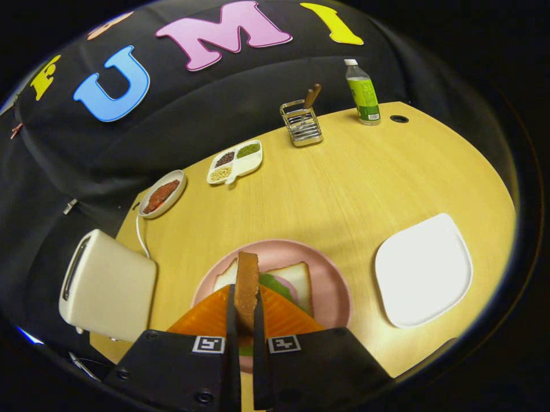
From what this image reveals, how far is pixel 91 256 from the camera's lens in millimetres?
170

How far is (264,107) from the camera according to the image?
0.52m

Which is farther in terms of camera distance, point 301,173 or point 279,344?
point 301,173

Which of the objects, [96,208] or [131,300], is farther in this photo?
[96,208]

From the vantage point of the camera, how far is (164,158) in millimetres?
600

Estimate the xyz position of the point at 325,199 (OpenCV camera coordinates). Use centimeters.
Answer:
(8.1, -1.1, 29.2)

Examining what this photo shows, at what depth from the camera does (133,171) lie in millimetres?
608

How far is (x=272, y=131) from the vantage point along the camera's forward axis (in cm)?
52.7

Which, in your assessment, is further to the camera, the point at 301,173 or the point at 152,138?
the point at 152,138

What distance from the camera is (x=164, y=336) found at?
2.13 inches

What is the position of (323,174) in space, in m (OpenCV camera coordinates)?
(0.089, -0.066, 0.331)

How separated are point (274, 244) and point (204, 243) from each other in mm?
151

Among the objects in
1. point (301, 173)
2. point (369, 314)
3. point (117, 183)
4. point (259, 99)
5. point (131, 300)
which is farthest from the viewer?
point (117, 183)

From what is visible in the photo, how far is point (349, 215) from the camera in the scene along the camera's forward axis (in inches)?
10.07

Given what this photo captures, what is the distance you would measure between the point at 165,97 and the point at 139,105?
10.1cm

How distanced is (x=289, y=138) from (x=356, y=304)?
437 millimetres

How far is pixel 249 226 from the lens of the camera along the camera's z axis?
12.32 inches

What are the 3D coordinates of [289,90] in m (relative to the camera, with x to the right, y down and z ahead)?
(0.059, -0.411, 0.481)

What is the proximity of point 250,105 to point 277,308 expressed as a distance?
0.60 m

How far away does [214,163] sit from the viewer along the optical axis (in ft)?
1.69

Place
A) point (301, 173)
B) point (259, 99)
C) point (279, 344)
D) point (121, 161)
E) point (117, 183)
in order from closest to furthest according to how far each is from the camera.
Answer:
point (279, 344), point (301, 173), point (259, 99), point (121, 161), point (117, 183)

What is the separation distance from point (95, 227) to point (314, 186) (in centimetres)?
108.4

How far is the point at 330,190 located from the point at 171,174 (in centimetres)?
53.7
